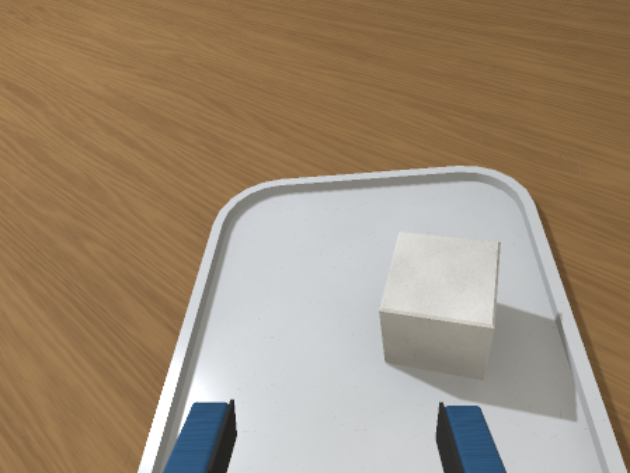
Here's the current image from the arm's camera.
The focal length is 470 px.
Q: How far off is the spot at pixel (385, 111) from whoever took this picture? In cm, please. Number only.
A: 40.7
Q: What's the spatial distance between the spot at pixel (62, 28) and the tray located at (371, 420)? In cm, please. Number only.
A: 68.4
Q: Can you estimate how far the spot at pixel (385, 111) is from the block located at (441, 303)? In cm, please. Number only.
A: 24.5
